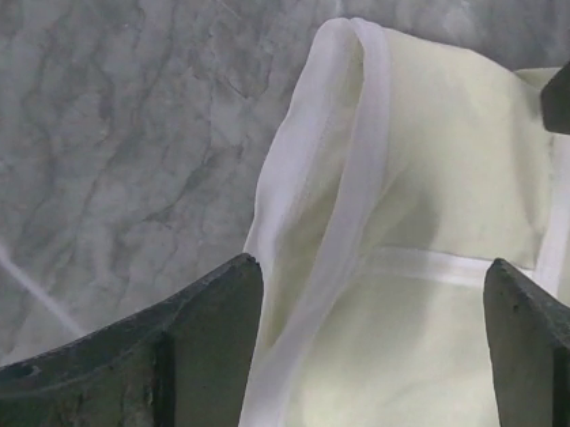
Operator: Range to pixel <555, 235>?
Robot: 18.0 centimetres
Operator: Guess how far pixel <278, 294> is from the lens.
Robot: 17.4 centimetres
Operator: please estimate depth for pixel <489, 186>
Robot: 17.8 centimetres
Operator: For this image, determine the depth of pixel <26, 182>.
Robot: 17.3 centimetres
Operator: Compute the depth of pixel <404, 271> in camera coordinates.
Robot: 17.8 centimetres
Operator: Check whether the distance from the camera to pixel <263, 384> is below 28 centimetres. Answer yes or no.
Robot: yes
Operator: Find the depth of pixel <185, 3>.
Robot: 17.2 centimetres
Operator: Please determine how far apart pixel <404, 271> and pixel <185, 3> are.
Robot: 10.1 centimetres
